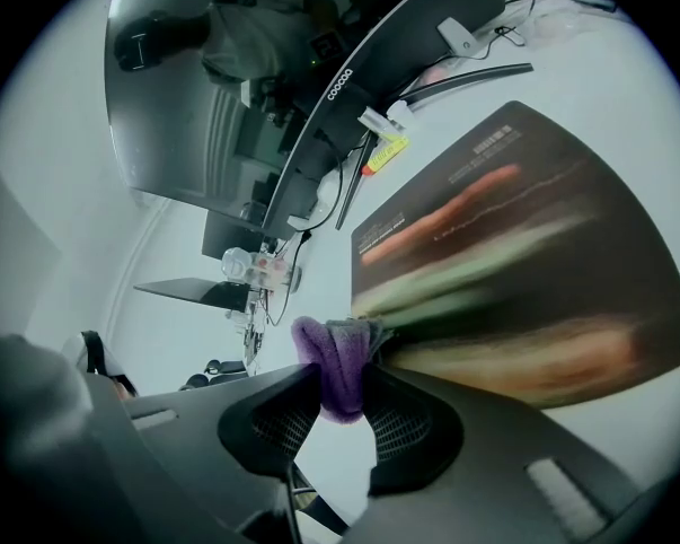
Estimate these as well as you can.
Q: Give me the range from the camera to the bunched purple cloth at (334, 358).
(A) 0.277m
(B) 0.457m
(C) 0.168m
(D) 0.102m
A: (D) 0.102m
Q: Give me the range from the camera to the point at (411, 408).
(A) 0.029m
(B) 0.059m
A: (B) 0.059m
Q: Give me the range from the camera to the point at (326, 294).
(A) 0.507m
(B) 0.267m
(C) 0.962m
(D) 1.826m
A: (B) 0.267m
Q: Give me the range from the camera to the point at (276, 342).
(A) 0.899m
(B) 0.465m
(C) 1.738m
A: (B) 0.465m
